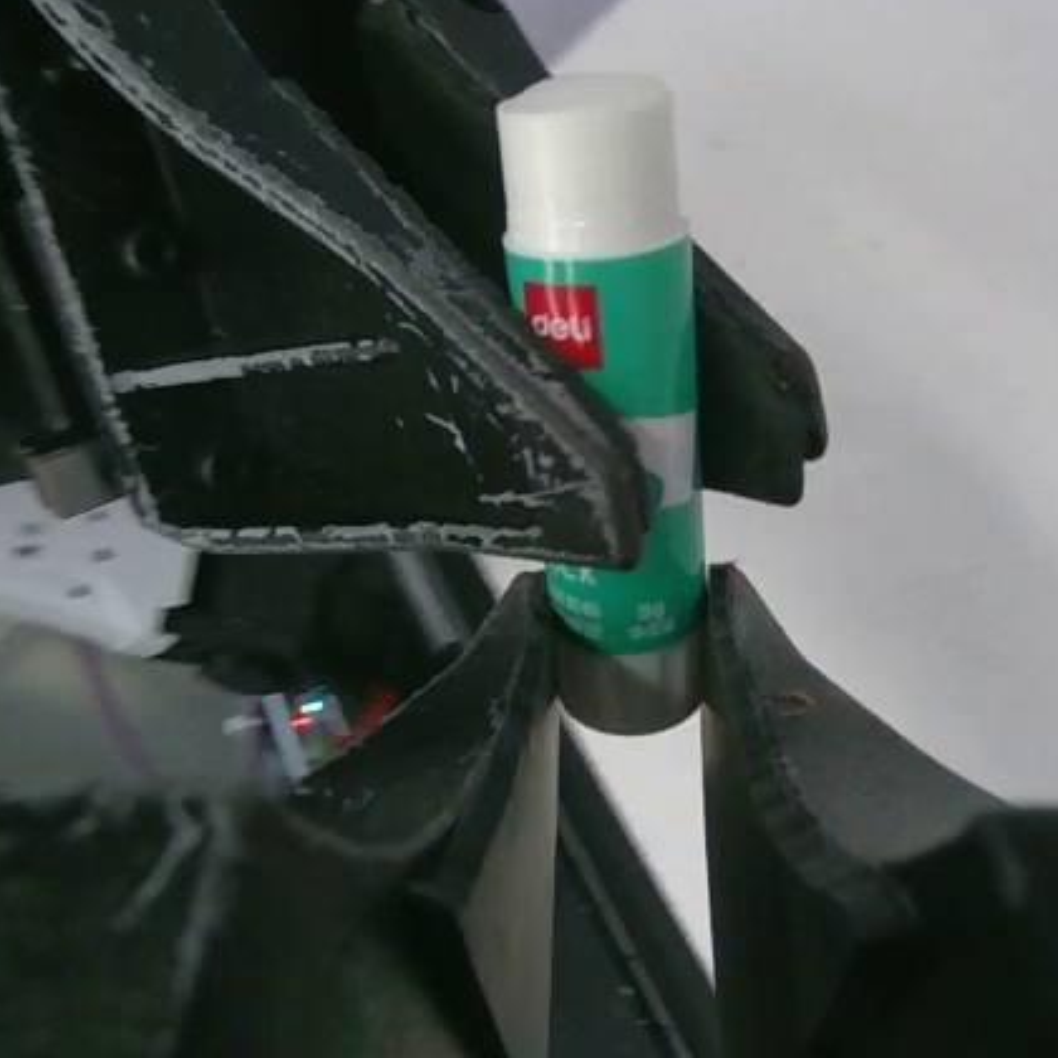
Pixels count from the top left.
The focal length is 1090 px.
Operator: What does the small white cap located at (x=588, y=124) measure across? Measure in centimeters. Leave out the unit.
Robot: 1.8
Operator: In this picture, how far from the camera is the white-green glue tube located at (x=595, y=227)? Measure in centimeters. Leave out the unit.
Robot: 11.0
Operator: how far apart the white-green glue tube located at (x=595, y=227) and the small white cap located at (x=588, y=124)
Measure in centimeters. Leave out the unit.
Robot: 1.0
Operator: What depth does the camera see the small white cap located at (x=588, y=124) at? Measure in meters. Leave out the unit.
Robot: 0.107
